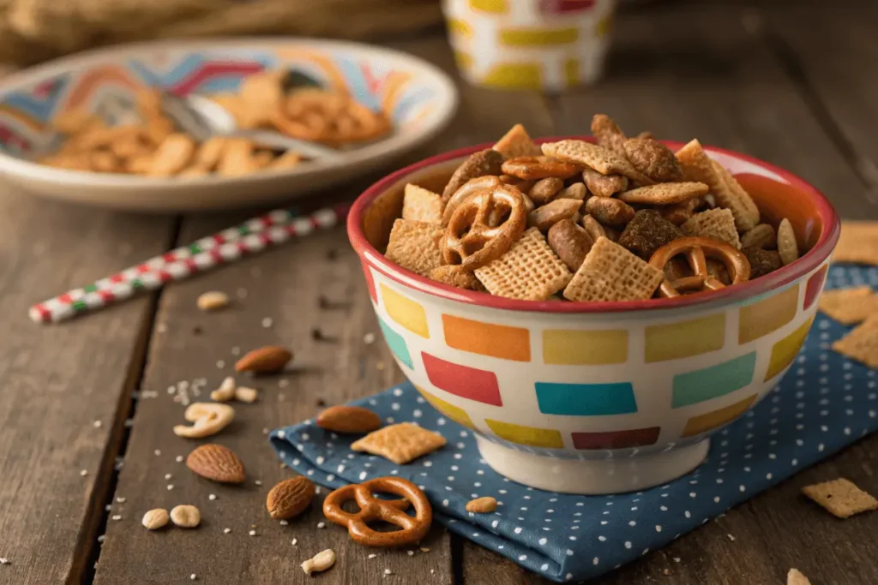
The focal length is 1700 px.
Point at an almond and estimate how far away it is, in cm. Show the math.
Location: (349, 419)
Edge pixels: (317, 417), (380, 421)
Apparent size = √((380 - 317)² + (421 - 417)²) = 63 px
Real size ≈ 2.0 cm
Depth = focal length × real size / apparent size = 1700 × 2.0 / 63 = 54.0 cm
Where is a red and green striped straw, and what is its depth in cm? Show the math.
Location: (187, 262)
Edge pixels: (32, 318), (345, 205)
Apparent size = √((345 - 32)² + (318 - 205)²) = 333 px
Real size ≈ 13.4 cm
Depth = focal length × real size / apparent size = 1700 × 13.4 / 333 = 68.4 cm
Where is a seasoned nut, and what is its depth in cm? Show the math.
Location: (205, 420)
Edge pixels: (174, 431), (233, 409)
Apparent size = √((233 - 174)² + (431 - 409)²) = 63 px
Real size ≈ 2.1 cm
Depth = focal length × real size / apparent size = 1700 × 2.1 / 63 = 56.7 cm
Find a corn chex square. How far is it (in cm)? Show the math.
Location: (526, 270)
Edge pixels: (476, 277), (563, 263)
Apparent size = √((563 - 476)² + (277 - 263)²) = 88 px
Real size ≈ 2.5 cm
Depth = focal length × real size / apparent size = 1700 × 2.5 / 88 = 48.3 cm
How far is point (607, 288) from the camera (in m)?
0.470
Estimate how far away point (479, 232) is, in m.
0.490
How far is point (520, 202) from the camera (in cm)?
48.9
